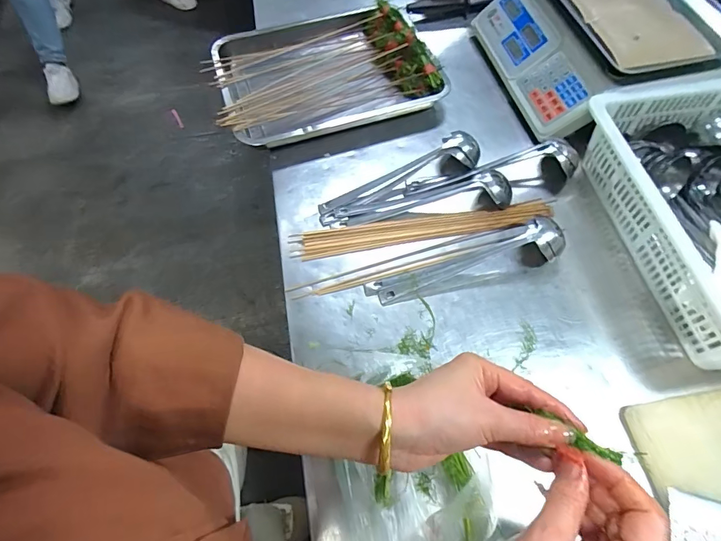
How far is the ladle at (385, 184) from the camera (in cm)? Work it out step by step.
Opposite edges: (317, 209), (479, 144)
Real size ≈ 27.7 cm
Size in pixels = √((479 − 317)² + (209 − 144)²) = 175 px
Focal length ≈ 410 px
Depth = focal length × real size ÷ size in pixels = 410 × 27.7 ÷ 175 = 64.9 cm
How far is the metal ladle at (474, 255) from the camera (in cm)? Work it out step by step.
Opposite edges: (364, 293), (564, 233)
Real size ≈ 29.7 cm
Size in pixels = √((564 − 364)² + (293 − 233)²) = 209 px
Depth = focal length × real size ÷ size in pixels = 410 × 29.7 ÷ 209 = 58.3 cm
